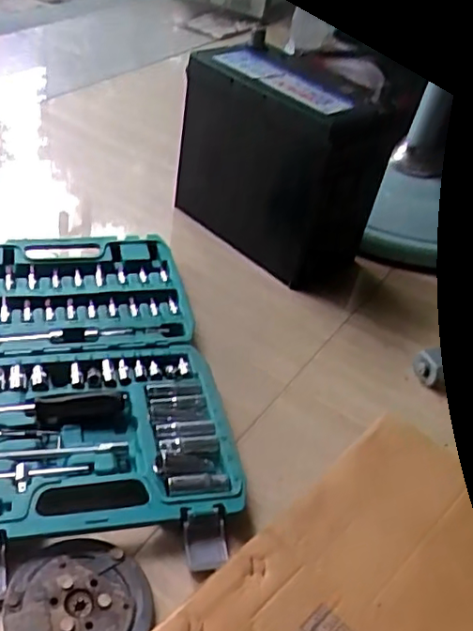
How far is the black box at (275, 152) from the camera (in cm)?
78.1
